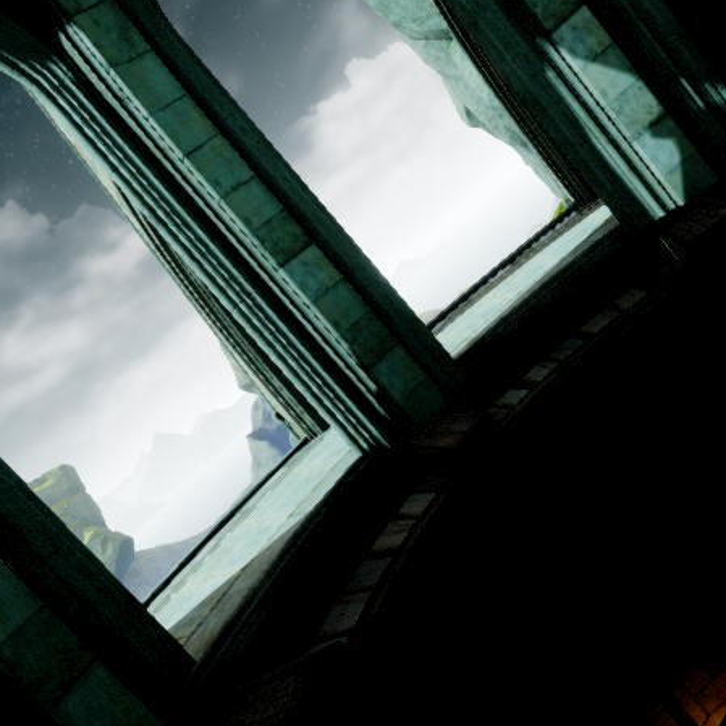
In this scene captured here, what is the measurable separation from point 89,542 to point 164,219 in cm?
6831

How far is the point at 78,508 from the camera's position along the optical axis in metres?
65.0

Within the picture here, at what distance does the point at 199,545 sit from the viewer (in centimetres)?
738

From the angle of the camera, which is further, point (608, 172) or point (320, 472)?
point (320, 472)

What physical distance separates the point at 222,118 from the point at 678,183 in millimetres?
4177

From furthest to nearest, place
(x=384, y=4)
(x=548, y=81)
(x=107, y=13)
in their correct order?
1. (x=384, y=4)
2. (x=548, y=81)
3. (x=107, y=13)

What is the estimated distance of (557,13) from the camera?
14.5ft

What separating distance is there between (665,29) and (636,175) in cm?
119

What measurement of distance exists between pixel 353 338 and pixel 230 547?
3.20 m

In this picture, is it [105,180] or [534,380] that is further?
[105,180]

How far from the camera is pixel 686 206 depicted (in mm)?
4921

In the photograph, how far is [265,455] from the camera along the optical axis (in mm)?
66350

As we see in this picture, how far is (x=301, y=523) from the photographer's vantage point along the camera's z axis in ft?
14.9

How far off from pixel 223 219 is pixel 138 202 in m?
0.84

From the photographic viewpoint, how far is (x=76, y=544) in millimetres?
3432

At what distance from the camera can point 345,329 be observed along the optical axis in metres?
4.63

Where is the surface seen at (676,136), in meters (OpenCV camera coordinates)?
(2.76, -1.98, 4.51)

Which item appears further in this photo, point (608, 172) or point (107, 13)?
point (608, 172)

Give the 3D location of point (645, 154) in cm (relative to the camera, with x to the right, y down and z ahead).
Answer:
(255, -187, 462)

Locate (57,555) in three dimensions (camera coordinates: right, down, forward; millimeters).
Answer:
(-1910, 1209, 3260)

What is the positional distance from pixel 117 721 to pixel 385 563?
2108mm

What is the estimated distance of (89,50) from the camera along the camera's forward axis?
168 inches

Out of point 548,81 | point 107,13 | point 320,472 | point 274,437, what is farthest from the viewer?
point 274,437
